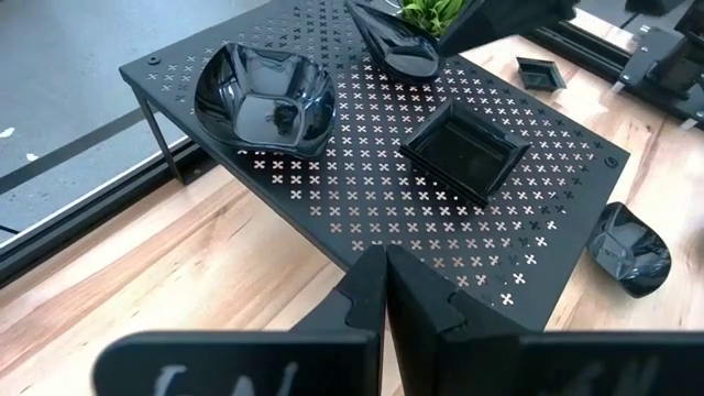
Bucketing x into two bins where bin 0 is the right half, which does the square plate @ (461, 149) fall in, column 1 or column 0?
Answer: Column 0
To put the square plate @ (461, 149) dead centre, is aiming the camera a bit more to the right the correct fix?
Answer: Yes
